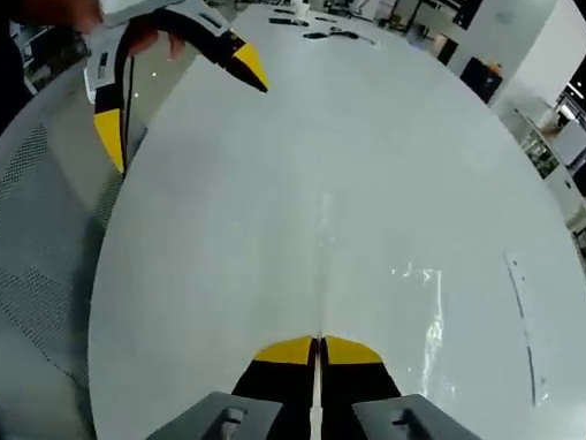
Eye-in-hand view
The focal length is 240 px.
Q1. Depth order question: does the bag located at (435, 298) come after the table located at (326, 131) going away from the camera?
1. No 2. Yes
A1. 1.

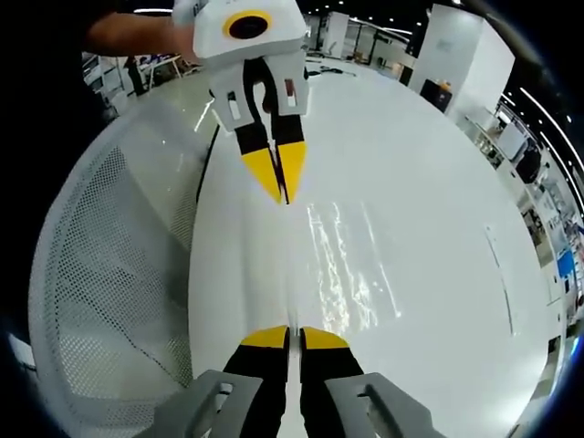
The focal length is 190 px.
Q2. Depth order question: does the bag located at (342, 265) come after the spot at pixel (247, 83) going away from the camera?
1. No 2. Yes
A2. 2.

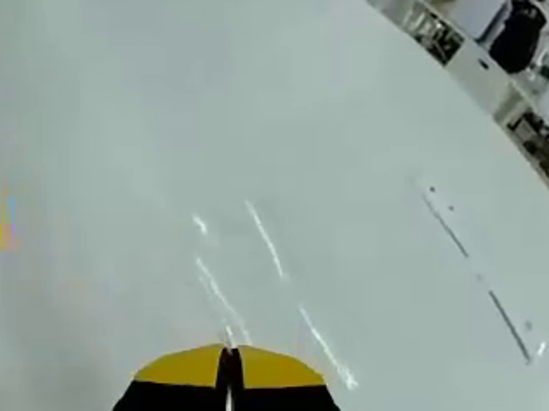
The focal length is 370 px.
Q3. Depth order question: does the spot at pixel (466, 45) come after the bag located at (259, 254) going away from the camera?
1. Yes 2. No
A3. 1.

